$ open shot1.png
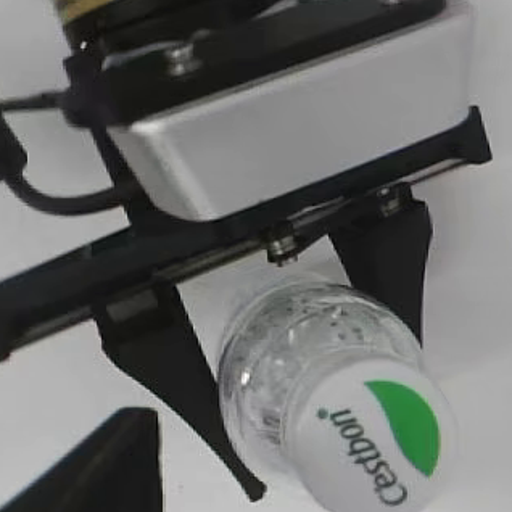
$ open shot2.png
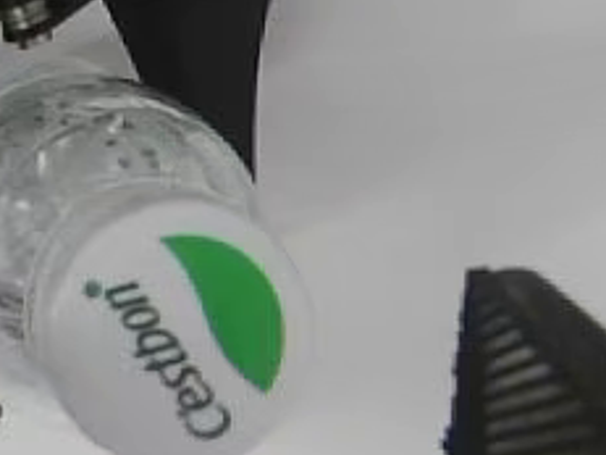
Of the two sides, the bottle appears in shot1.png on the right.
